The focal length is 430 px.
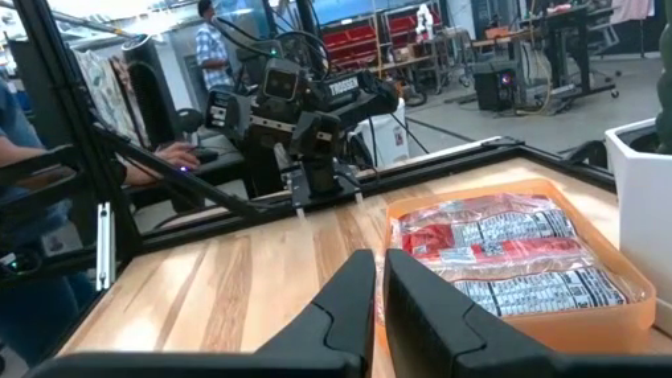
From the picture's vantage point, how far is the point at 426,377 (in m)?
0.073

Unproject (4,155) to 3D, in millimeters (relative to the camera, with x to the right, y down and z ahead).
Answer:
(-584, -59, 748)

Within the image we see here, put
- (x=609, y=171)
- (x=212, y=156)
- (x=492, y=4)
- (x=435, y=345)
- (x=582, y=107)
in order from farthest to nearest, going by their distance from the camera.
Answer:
1. (x=492, y=4)
2. (x=582, y=107)
3. (x=212, y=156)
4. (x=609, y=171)
5. (x=435, y=345)

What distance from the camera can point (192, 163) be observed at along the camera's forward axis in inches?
45.97

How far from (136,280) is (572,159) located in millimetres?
704

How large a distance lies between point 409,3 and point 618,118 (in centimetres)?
246.4

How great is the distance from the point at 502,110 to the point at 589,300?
4.836 metres

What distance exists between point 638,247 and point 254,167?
994 millimetres

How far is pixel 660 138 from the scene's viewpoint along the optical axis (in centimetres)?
31.5

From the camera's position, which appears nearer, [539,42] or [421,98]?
[539,42]

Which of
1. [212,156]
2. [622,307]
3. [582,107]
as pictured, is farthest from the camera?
[582,107]

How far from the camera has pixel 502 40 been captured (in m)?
4.725

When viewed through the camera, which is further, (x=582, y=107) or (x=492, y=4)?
(x=492, y=4)

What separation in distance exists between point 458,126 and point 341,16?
1.756m

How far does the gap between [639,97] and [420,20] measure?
2320 mm

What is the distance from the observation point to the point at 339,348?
0.203 ft

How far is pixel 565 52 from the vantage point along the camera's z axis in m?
4.388

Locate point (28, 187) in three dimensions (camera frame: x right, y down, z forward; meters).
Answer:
(-0.549, -0.003, 0.756)

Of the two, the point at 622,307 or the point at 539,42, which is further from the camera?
the point at 539,42

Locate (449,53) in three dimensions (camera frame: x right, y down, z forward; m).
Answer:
(1.298, -1.555, 4.914)

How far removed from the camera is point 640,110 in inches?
140.11

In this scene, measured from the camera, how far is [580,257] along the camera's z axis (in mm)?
321

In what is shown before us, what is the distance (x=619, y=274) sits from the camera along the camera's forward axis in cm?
29.8
